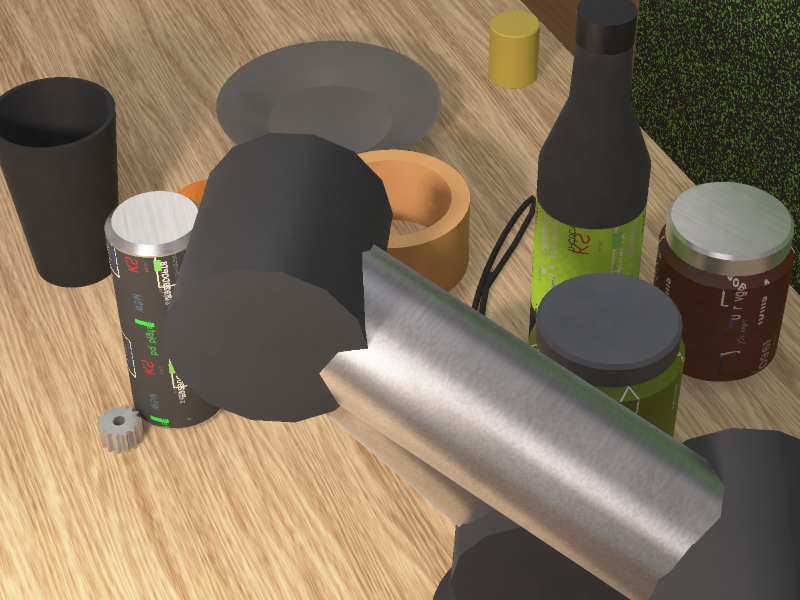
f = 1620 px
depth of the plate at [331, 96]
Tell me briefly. Roughly 115.2 cm from the viewpoint.
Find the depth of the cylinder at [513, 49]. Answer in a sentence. It's roughly 114.1 cm from the lens.
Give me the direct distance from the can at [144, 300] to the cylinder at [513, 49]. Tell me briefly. roughly 40.5 cm
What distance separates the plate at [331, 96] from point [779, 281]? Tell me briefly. Somewhere around 39.0 cm.
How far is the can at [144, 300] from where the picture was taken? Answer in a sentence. That's 84.4 cm.
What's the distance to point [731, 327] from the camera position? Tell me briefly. Depth: 90.0 cm.
